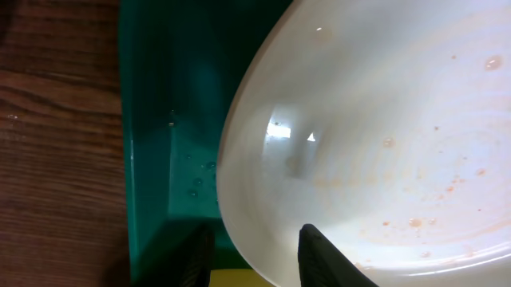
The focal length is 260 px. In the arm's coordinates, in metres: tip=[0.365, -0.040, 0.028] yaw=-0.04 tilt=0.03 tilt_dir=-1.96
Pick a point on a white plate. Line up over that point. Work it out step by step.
White plate: at (377, 80)
Going straight down, the gripper lands at: (254, 206)
Gap right in the image: about 0.043 m
Gap up in the image: about 0.052 m
Image right, in the arm's axes = (cos(yaw), sin(yaw)) = (cos(-0.04), sin(-0.04)) = (0.999, -0.040)
Image up, in the arm's axes = (-sin(yaw), cos(yaw)) = (0.040, 0.999)
Move = gap right * image right + gap up * image up = 0.043 * (0.999, -0.040) + 0.052 * (0.040, 0.999) = (0.045, 0.050) m
Target = tip + move = (0.365, -0.040) + (0.045, 0.050) = (0.410, 0.010) m
Distance to move = sqrt(0.045^2 + 0.050^2) = 0.067 m
Lined up already (within 0.02 m)? 0.067 >= 0.02, so no
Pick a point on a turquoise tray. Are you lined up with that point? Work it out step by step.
Turquoise tray: at (190, 40)
Going straight down, the gripper lands at: (254, 206)
Gap right in the image: about -0.026 m
Gap up in the image: about 0.064 m
Image right, in the arm's axes = (cos(yaw), sin(yaw)) = (cos(-0.04), sin(-0.04)) = (0.999, -0.040)
Image up, in the arm's axes = (-sin(yaw), cos(yaw)) = (0.040, 0.999)
Move = gap right * image right + gap up * image up = -0.026 * (0.999, -0.040) + 0.064 * (0.040, 0.999) = (-0.023, 0.065) m
Target = tip + move = (0.365, -0.040) + (-0.023, 0.065) = (0.342, 0.025) m
Distance to move = sqrt((-0.023)^2 + 0.065^2) = 0.069 m
Lined up (within 0.02 m)? 0.069 >= 0.02, so no
